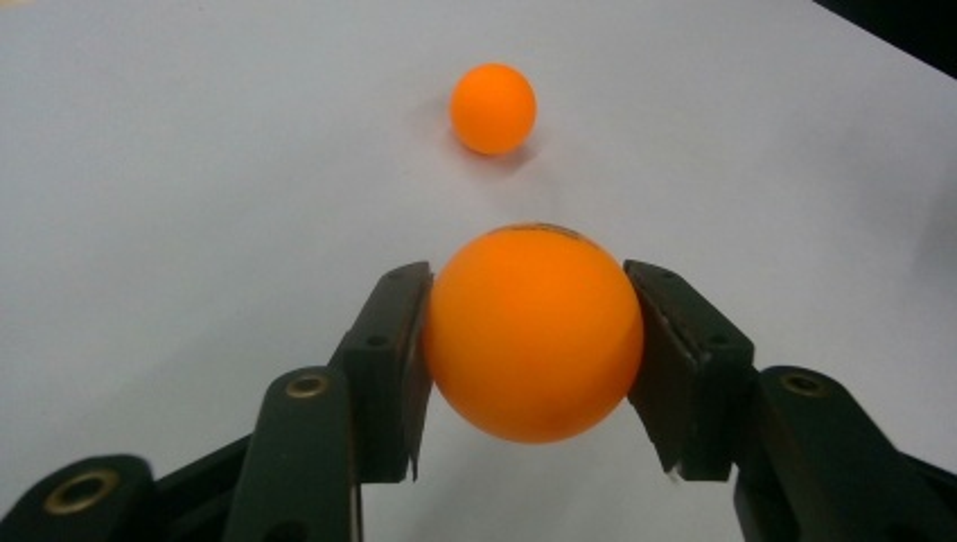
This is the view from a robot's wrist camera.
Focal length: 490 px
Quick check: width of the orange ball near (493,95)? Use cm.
3.9 centimeters.
